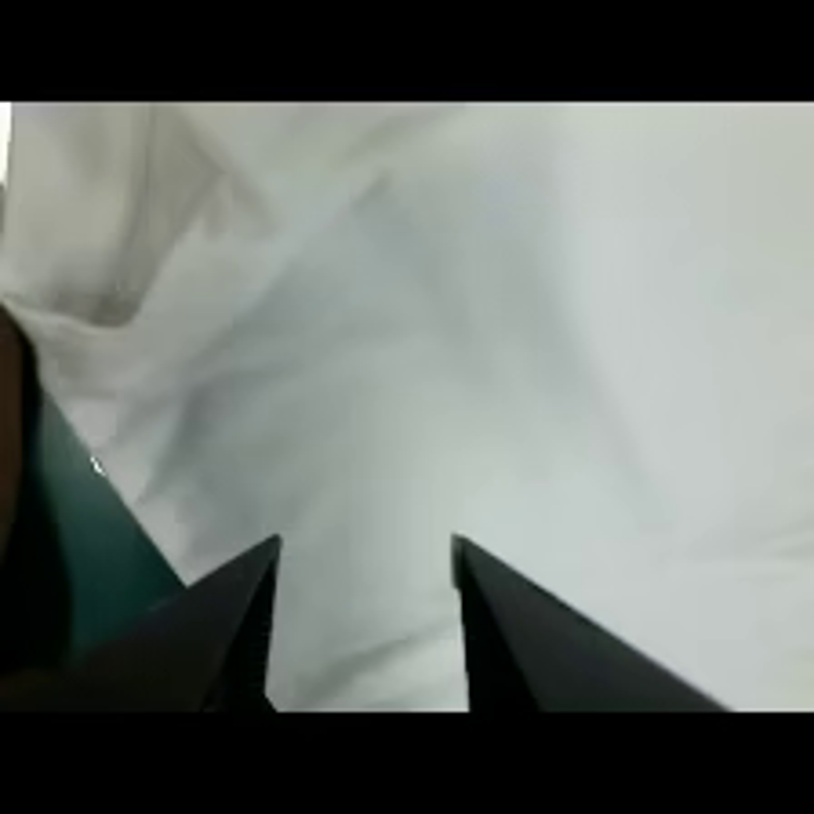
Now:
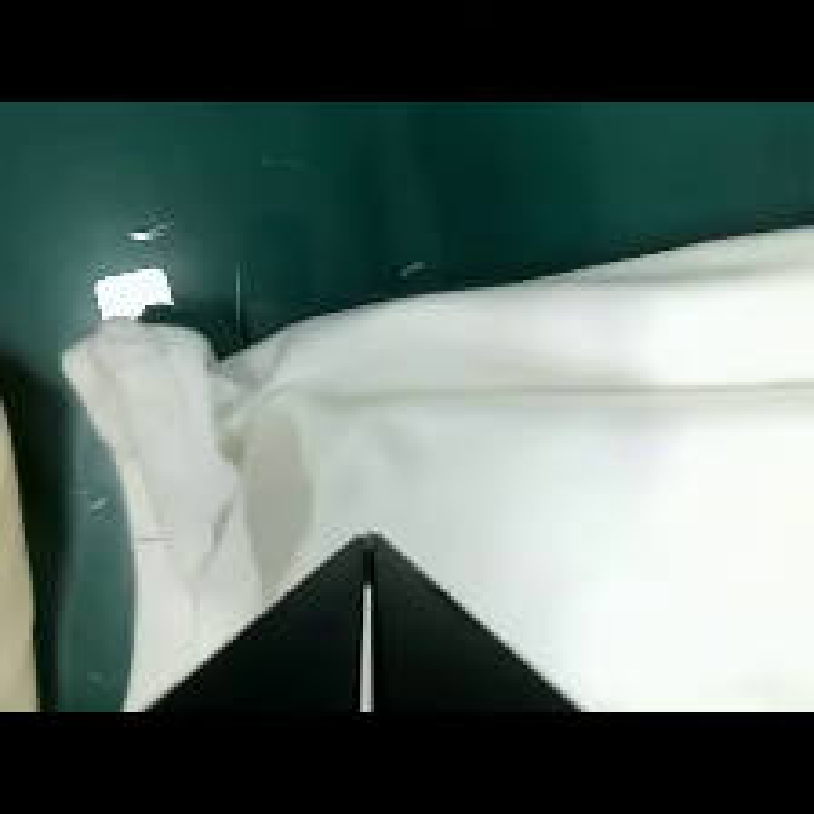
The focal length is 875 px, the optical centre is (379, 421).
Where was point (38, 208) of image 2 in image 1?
out of view
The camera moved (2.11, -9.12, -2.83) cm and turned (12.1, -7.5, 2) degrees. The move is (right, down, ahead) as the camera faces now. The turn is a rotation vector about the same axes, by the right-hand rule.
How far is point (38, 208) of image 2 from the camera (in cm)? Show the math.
In image 1: out of view, so can't triangulate
Depth: about 23.9 cm
